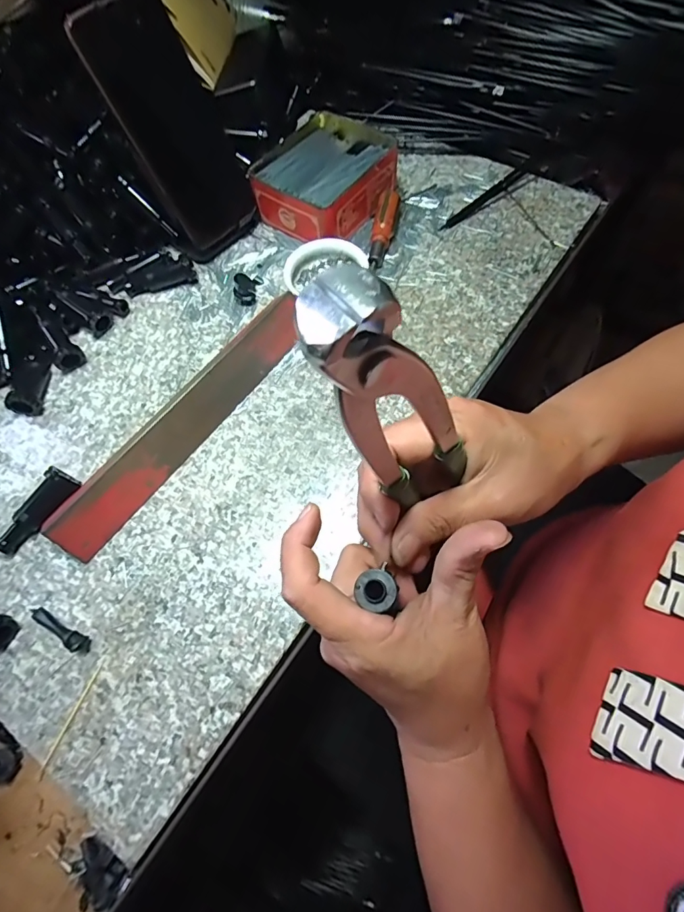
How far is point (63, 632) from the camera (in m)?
0.293
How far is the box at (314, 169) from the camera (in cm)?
44.5
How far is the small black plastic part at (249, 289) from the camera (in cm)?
40.9
